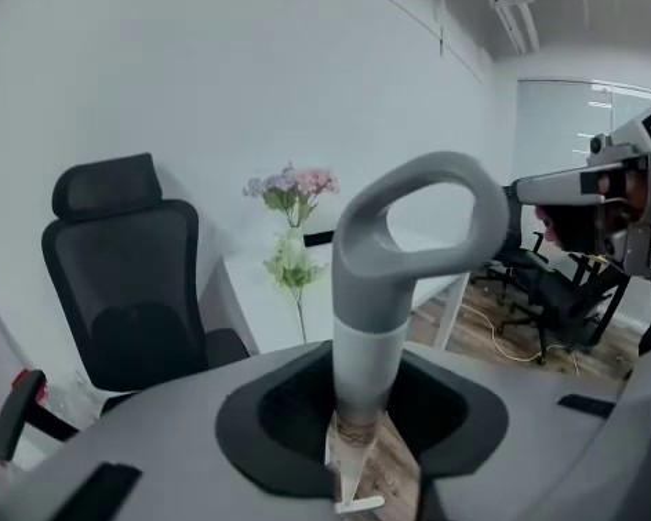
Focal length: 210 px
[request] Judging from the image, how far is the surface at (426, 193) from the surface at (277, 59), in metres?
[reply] Roughly 1.234 m in a straight line.
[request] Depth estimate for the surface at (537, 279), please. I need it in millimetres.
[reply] Maybe 929 mm.
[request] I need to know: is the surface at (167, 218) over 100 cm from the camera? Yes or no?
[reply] no
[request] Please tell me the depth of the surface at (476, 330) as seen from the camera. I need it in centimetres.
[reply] The depth is 130.3 cm.
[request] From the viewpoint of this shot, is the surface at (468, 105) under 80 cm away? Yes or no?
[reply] no
